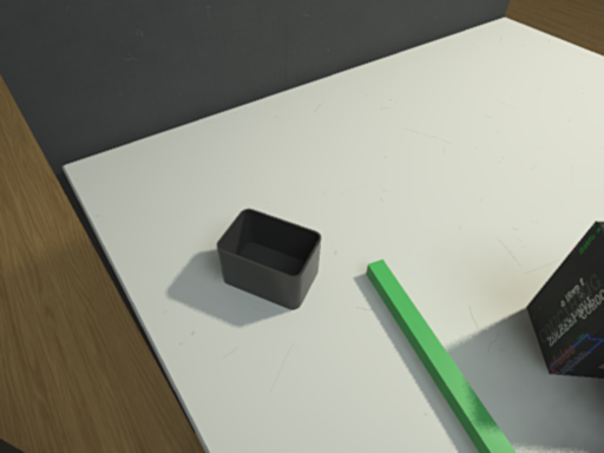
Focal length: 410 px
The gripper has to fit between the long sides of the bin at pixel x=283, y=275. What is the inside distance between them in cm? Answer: 4.6
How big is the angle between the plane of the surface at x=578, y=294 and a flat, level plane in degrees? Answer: 90
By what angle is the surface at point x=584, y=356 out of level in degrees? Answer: 90
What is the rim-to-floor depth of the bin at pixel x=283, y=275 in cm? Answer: 4.1
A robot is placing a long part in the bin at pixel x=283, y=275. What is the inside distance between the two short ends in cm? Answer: 6.7
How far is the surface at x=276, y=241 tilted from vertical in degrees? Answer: 0
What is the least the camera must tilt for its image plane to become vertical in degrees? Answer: 47
